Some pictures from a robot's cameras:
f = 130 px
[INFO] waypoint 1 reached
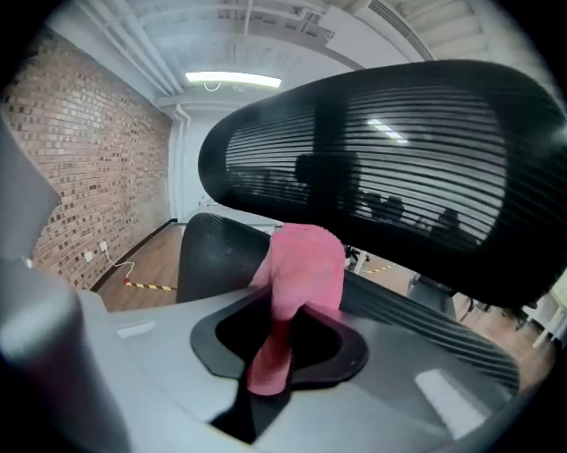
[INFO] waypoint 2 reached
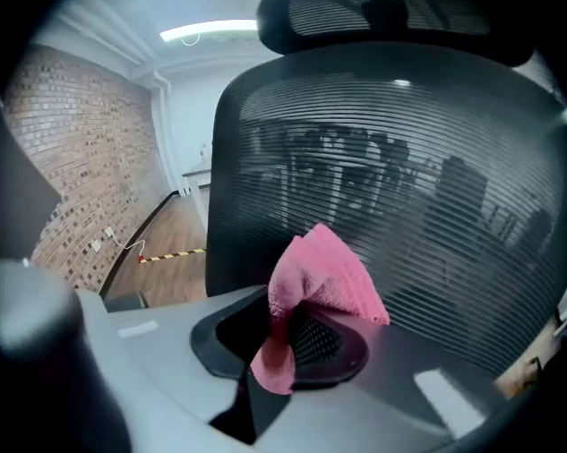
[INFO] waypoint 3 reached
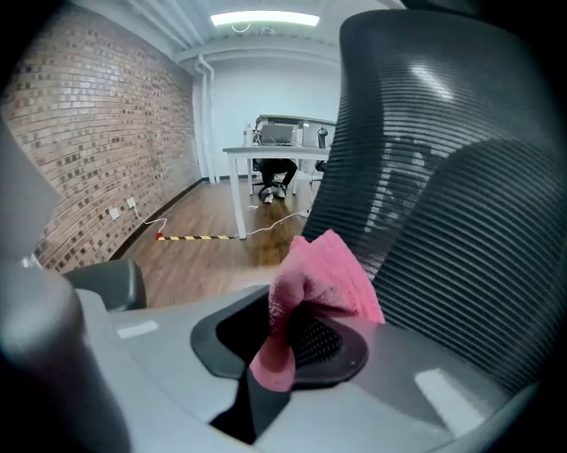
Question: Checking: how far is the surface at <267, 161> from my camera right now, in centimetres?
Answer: 168.0

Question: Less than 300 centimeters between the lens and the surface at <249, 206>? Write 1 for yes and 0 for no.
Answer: 1

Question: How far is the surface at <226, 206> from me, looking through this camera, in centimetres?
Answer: 166.1

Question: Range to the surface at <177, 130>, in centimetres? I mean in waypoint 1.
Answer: 194.3

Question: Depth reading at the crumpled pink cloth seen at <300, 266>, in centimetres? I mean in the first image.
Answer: 8.9

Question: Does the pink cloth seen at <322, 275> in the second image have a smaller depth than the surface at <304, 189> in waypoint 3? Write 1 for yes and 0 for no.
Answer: 1

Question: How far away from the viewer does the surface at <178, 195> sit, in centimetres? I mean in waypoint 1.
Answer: 227.5

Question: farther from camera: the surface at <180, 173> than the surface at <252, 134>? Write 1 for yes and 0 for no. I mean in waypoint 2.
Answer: 1

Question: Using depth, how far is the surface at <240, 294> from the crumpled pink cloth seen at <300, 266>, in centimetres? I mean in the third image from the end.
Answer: 4.3

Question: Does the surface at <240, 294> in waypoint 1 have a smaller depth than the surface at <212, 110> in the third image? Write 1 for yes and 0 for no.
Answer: 1

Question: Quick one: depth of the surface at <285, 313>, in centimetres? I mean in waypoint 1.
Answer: 8.4

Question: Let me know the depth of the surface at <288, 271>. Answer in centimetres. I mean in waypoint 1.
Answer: 8.9

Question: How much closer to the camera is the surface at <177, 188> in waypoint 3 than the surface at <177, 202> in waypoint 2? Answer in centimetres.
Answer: 32.5

